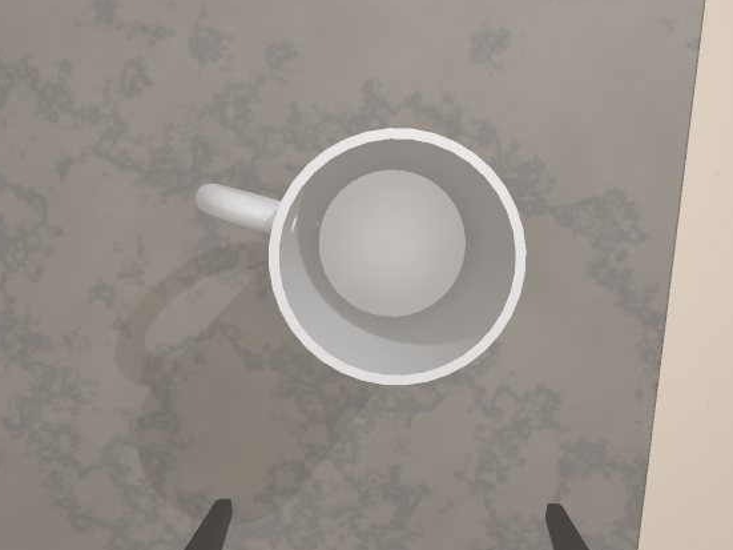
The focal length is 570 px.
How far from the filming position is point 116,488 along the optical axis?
0.954 feet

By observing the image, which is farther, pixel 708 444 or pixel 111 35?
pixel 708 444

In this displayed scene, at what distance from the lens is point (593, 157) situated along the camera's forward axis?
0.268 m

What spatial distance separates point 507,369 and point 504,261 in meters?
0.113

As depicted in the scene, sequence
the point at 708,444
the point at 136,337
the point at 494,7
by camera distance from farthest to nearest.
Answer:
the point at 708,444 > the point at 136,337 > the point at 494,7

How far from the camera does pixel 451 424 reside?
0.283m

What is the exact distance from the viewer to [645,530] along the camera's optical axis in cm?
112.6

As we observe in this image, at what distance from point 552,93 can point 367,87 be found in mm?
87

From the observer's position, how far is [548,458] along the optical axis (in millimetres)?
283

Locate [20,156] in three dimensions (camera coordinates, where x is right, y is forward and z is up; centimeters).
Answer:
(-16.2, 27.6, 5.6)

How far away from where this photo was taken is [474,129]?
0.269 m

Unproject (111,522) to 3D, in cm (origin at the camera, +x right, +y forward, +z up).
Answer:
(-12.7, 29.2, -12.3)

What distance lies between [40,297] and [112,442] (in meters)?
0.078

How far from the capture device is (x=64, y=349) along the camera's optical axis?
0.934 feet

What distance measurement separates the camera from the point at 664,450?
3.639 feet

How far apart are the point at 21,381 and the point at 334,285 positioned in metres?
0.160

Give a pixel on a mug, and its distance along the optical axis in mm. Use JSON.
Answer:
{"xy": [389, 253], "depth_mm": 271}
